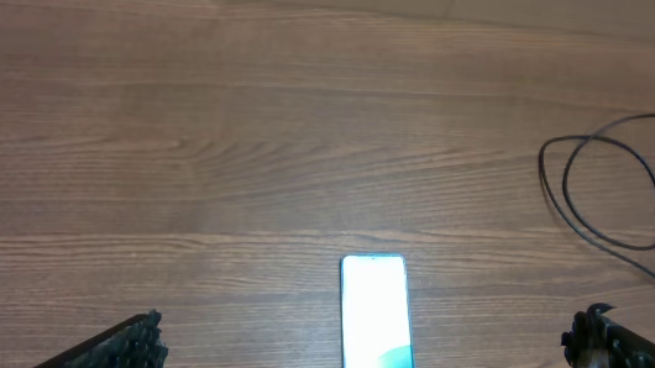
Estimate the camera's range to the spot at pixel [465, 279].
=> It's roughly 18.6 in from the lens.
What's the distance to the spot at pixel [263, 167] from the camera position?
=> The camera is 19.9 in from the spot at pixel [263, 167].
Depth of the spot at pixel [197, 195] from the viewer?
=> Close to 18.8 in.
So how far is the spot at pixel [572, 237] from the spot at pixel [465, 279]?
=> Around 6.9 in, point to point.
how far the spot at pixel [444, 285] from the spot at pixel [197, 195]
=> About 12.2 in apart.
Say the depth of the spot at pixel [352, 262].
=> The spot at pixel [352, 262] sits about 18.0 in away.
